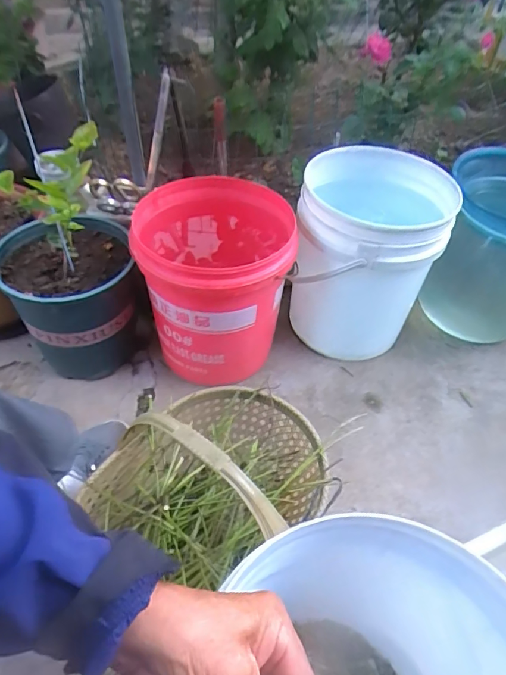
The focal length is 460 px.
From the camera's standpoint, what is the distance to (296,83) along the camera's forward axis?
1327mm

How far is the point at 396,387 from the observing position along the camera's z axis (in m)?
0.999

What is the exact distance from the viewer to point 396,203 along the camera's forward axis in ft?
3.300

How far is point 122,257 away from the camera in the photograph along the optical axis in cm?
91.8

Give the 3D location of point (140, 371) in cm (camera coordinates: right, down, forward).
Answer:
(-24.8, 7.5, 100.9)

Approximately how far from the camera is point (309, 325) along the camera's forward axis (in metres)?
1.012

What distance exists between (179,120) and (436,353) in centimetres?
79.4

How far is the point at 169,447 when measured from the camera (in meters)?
0.764

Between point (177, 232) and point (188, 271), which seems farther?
point (177, 232)

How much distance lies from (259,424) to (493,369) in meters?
0.584

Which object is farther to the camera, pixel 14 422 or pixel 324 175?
pixel 324 175

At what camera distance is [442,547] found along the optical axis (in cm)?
43.3

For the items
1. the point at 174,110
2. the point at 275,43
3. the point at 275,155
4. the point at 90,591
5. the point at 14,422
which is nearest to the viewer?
the point at 90,591

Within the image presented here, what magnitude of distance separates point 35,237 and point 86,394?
0.335 metres

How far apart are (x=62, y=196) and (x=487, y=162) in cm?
90.7

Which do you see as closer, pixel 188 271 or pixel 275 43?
pixel 188 271

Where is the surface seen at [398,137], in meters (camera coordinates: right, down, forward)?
(0.368, -0.506, 1.162)

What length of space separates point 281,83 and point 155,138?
23.11 inches

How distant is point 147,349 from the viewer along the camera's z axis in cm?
107.4

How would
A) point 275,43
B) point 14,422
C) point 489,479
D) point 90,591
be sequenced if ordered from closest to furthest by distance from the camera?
point 90,591, point 14,422, point 489,479, point 275,43

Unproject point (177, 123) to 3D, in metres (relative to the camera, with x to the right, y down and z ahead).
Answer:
(-0.171, -0.486, 1.045)

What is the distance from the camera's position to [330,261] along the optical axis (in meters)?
0.851

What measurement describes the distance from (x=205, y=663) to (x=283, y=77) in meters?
1.378
